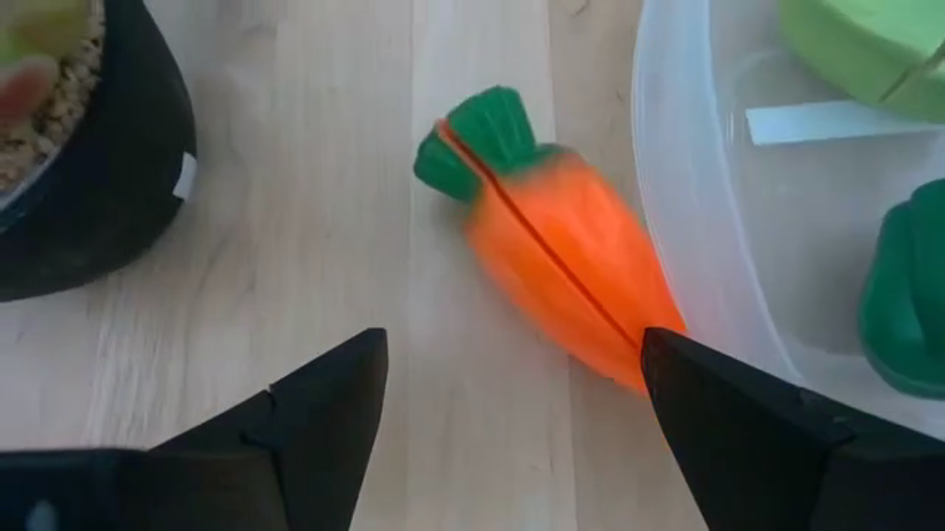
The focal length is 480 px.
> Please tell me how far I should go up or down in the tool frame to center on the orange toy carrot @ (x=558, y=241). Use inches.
0.9 in up.
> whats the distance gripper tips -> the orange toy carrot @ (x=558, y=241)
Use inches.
1.1 in.
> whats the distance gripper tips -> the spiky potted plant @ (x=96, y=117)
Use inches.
4.1 in.
